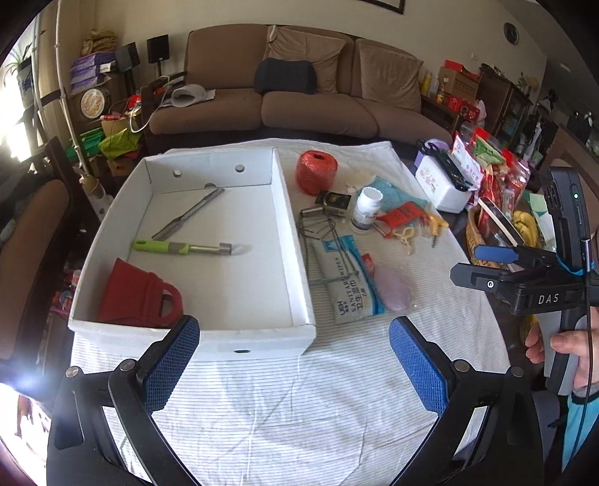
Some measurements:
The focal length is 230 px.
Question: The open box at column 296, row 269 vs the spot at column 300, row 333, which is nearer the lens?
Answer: The nearer one is the spot at column 300, row 333.

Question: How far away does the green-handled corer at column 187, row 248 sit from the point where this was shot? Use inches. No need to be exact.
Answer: Around 15 in.

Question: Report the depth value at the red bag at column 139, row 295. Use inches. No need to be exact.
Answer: Roughly 11 in from the viewpoint.

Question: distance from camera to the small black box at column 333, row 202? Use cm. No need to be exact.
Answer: Its depth is about 48 cm.

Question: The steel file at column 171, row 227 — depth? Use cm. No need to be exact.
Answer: Looks like 42 cm.

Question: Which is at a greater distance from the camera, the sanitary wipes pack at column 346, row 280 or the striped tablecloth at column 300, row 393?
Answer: The sanitary wipes pack, it's more distant.

